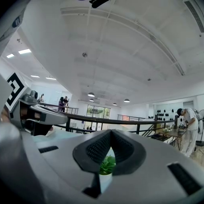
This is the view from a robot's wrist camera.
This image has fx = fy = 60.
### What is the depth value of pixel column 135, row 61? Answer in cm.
224 cm

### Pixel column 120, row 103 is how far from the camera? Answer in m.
7.12 m

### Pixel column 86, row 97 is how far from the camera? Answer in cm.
694 cm

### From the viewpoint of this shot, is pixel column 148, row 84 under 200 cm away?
nope

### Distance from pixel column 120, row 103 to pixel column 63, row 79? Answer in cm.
624 cm

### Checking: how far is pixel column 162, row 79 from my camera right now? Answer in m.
2.55 m

